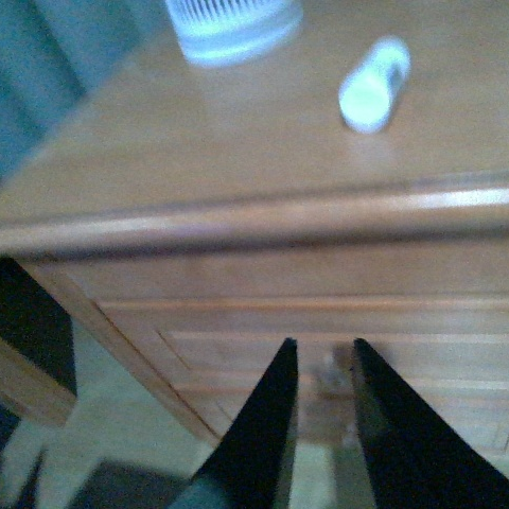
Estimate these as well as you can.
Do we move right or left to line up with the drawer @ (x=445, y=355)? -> Right.
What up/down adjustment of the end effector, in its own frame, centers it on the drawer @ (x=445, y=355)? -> Down 13.8 centimetres.
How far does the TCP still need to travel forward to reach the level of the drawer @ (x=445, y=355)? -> Approx. 14.8 centimetres.
